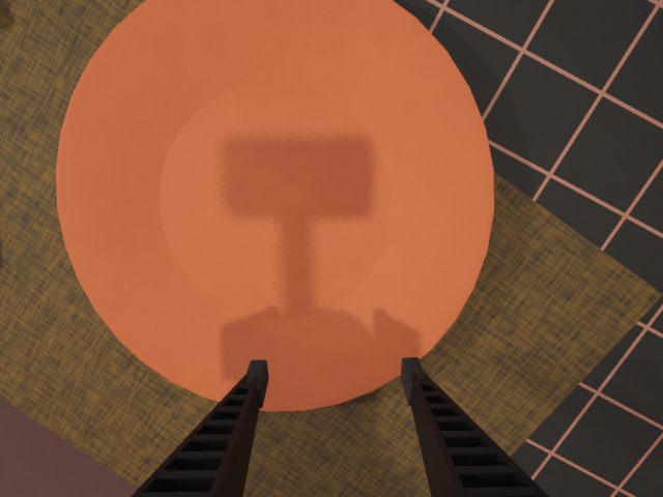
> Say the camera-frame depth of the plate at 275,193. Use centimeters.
21.0 cm
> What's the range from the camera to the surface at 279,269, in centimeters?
21.8 cm
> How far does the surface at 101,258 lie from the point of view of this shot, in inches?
8.4 in
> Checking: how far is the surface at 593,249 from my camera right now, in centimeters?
20.5 cm
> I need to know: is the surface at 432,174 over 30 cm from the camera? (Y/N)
N
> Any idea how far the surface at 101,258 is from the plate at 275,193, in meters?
0.115 m
